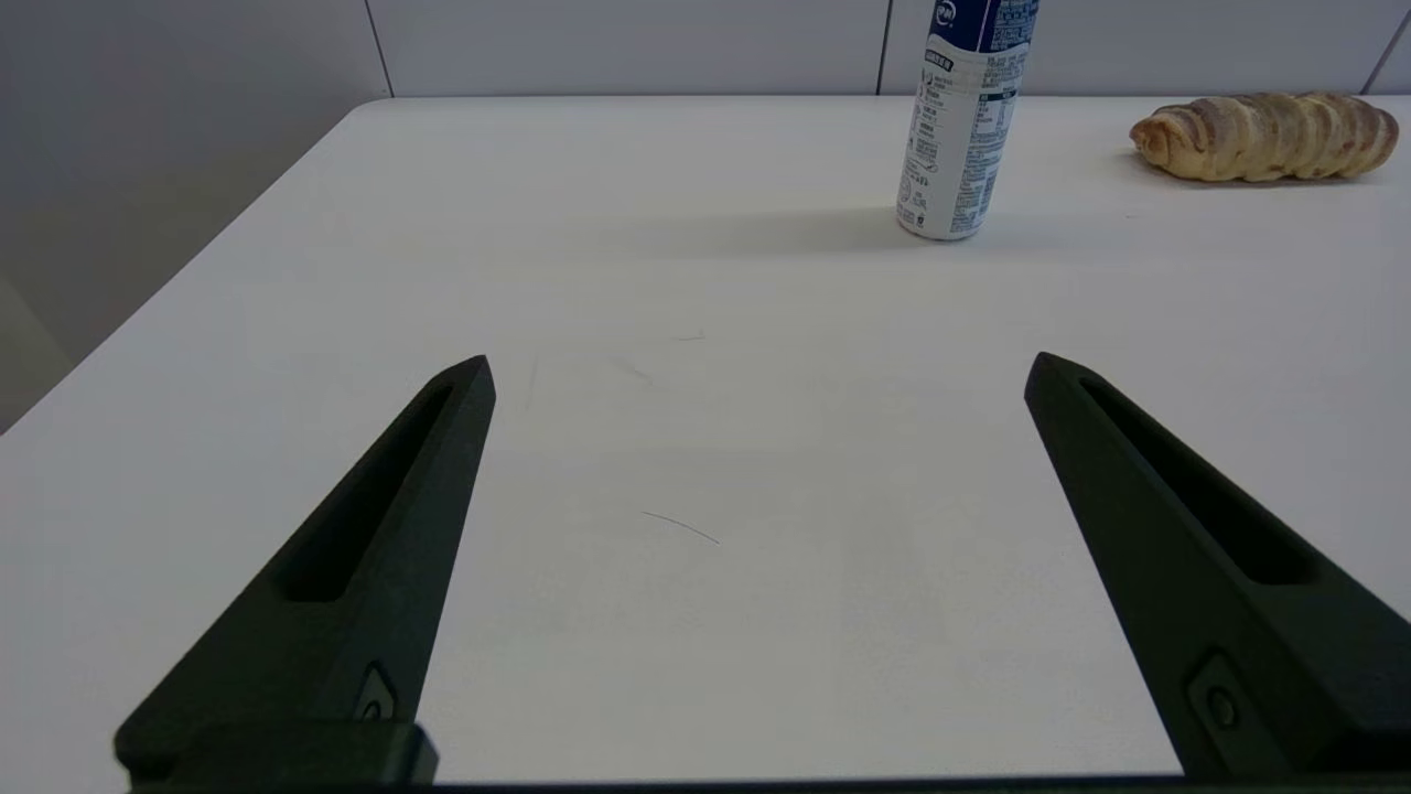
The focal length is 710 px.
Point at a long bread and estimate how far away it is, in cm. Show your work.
Position in the image: (1266, 136)
Edges: (1264, 93), (1266, 181)
Size in the image = √((1266 − 1264)² + (181 − 93)²) = 88 px
Real size ≈ 5.5 cm
Depth = focal length × real size ÷ size in the image = 710 × 5.5 ÷ 88 = 44.4 cm
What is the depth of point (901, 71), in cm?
57.5
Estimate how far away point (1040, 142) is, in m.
0.509
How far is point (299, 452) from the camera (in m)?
0.275
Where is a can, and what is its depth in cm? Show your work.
Position in the image: (960, 122)
Edges: (914, 105), (1010, 125)
Size in the image = √((1010 − 914)² + (125 − 105)²) = 98 px
Real size ≈ 4.9 cm
Depth = focal length × real size ÷ size in the image = 710 × 4.9 ÷ 98 = 35.5 cm
